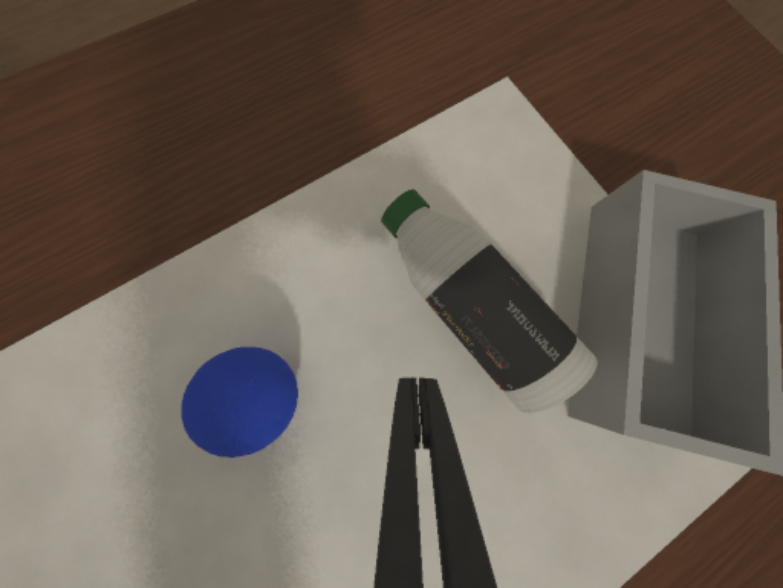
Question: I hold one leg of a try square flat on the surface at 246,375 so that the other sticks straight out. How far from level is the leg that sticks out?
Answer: about 52°

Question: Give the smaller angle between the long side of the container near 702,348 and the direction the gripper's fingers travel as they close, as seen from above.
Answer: about 78°

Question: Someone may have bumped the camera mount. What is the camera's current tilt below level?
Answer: about 78°

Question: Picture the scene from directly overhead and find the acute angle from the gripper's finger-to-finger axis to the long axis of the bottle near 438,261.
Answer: about 49°

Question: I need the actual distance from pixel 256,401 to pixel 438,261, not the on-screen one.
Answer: about 12cm

